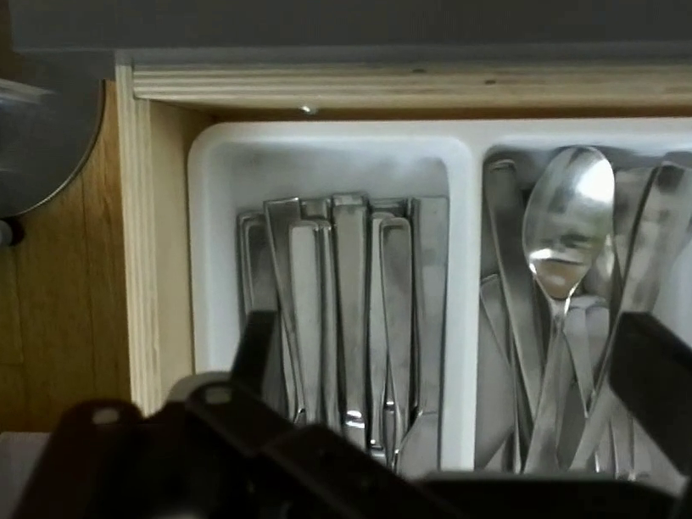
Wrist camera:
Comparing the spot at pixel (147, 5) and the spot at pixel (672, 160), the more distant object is the spot at pixel (672, 160).
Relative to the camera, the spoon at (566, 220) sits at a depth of 28 cm.
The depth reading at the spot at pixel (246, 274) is 31 cm.
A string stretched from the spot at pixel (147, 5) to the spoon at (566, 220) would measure 19 cm.
